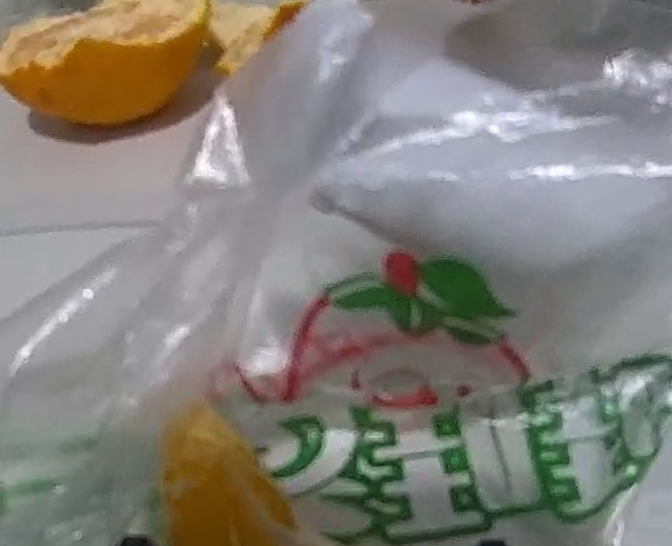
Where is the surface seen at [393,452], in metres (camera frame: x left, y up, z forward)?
(-0.014, -0.041, 0.142)

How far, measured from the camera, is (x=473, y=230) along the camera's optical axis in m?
0.097

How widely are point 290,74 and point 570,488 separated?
10.8cm

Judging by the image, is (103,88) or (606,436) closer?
(606,436)

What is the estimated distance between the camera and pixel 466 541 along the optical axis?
4.96 inches

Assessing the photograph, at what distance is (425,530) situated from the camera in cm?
12.8

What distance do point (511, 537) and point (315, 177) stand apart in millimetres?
89

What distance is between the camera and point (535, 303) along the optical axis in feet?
0.354

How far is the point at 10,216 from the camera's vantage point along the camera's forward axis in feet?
0.706

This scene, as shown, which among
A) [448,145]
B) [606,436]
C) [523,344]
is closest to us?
[448,145]

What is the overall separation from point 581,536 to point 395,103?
0.100 metres

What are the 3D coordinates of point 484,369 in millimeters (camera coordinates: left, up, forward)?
(-29, -18, 119)

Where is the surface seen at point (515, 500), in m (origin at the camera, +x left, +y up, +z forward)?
(-0.041, -0.050, 0.132)

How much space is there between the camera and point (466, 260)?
0.099 metres

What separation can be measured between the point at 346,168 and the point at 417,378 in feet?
0.152

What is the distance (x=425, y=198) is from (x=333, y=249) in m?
0.017

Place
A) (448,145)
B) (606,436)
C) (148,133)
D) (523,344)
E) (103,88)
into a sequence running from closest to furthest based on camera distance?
(448,145), (523,344), (606,436), (103,88), (148,133)

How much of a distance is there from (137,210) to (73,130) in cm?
7.8

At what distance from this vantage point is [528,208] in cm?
9.7

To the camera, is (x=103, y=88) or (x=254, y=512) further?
(x=103, y=88)

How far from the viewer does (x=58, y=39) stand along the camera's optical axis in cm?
23.3

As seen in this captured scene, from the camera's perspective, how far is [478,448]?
0.463ft
